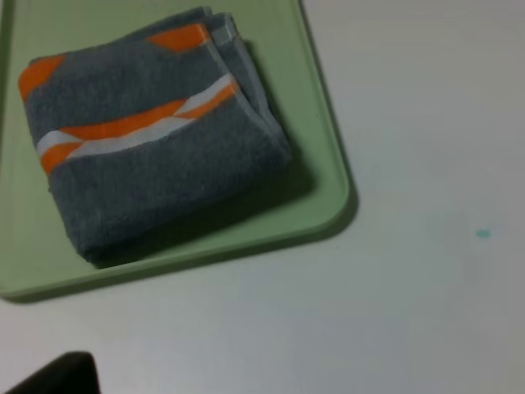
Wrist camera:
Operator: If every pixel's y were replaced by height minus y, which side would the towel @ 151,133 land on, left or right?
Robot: left
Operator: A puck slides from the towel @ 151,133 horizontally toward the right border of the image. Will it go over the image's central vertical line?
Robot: yes
